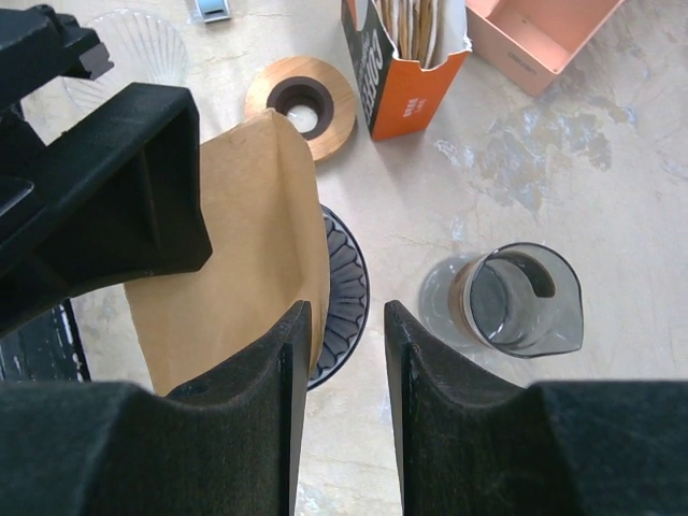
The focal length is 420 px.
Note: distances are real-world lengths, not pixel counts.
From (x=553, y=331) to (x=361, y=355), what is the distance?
16.6 centimetres

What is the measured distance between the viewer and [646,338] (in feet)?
1.286

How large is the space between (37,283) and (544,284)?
0.949ft

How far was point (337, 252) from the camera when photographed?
0.199 metres

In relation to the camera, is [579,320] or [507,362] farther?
[507,362]

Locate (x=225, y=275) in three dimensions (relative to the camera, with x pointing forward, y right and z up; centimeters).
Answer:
(17.1, -5.1, -0.5)

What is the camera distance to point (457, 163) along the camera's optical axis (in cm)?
40.4

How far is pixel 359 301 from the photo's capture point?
0.197 metres

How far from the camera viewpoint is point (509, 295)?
0.378 metres

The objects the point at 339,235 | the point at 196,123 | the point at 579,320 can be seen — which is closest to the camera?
the point at 196,123

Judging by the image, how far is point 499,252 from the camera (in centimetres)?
26.5

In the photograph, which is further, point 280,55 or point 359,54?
point 280,55

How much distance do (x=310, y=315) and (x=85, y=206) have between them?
0.232 feet

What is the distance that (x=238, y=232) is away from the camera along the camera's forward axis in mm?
172

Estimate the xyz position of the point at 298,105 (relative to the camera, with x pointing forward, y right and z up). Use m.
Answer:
(0.401, -0.050, 0.150)

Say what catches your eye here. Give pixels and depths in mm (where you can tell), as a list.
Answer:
- brown paper coffee filter [238, 247]: 172 mm
- glass carafe [516, 302]
- orange coffee filter box [403, 65]: 278 mm

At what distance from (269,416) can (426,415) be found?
0.026 metres

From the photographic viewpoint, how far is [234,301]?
171mm
